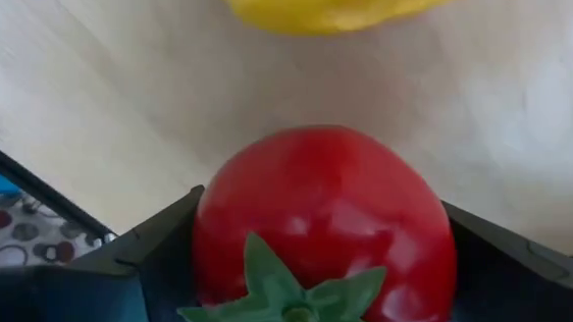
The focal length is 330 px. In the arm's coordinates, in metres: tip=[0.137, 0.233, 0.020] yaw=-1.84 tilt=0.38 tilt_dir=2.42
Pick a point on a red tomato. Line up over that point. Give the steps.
Red tomato: at (321, 231)
Going straight down, the gripper lands at: (331, 159)
Offset right in the image ~ 0.001 m
Offset up in the image ~ 0.030 m (measured parallel to the ground, though from here the point appears below the landing spot)
Image right, in the arm's axes = (cos(yaw), sin(yaw)) = (cos(-1.84), sin(-1.84)) = (-0.266, -0.964)
Image up, in the arm's axes = (-sin(yaw), cos(yaw)) = (0.964, -0.266)
Move = offset right * image right + offset up * image up = 0.001 * (-0.266, -0.964) + 0.030 * (0.964, -0.266) = (0.029, -0.009) m
Goal = tip + move = (0.137, 0.233) + (0.029, -0.009) = (0.166, 0.224) m
Length of the move = sqrt(0.029**2 + (-0.009)**2) = 0.030 m
Lined up to begin with (within 0.02 m)? 0.030 >= 0.02, so no
